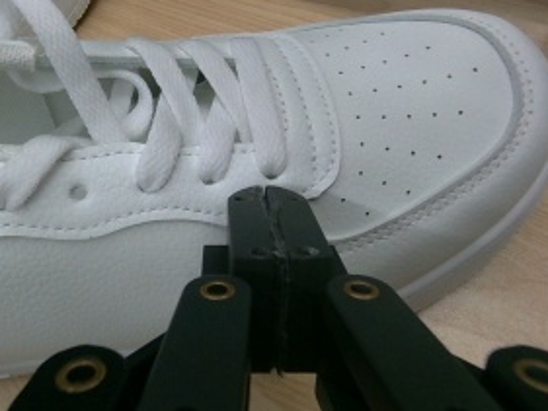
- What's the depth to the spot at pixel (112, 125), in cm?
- Looks like 10.3 centimeters.
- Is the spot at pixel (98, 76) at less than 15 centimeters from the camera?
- Yes
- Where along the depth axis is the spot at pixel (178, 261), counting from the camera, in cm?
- Maybe 10.5 centimeters.
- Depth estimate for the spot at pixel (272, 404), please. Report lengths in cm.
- Looks like 15.0 centimeters.
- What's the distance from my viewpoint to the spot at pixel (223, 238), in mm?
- The camera is 108 millimeters from the spot at pixel (223, 238).
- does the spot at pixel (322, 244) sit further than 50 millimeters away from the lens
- Yes
